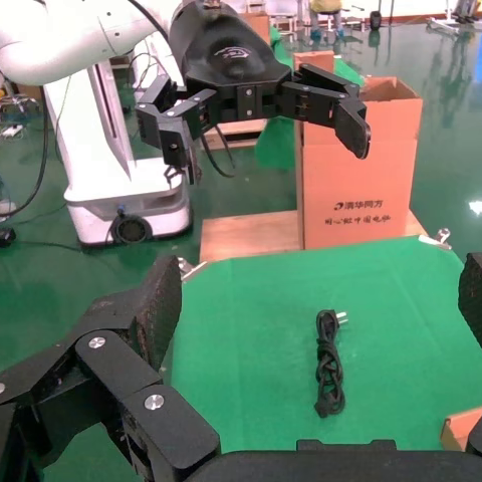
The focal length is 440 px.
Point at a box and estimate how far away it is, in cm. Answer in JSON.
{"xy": [352, 190], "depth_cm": 142.0}
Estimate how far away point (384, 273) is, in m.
0.905
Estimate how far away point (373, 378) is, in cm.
68.9
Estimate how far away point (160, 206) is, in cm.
205.1
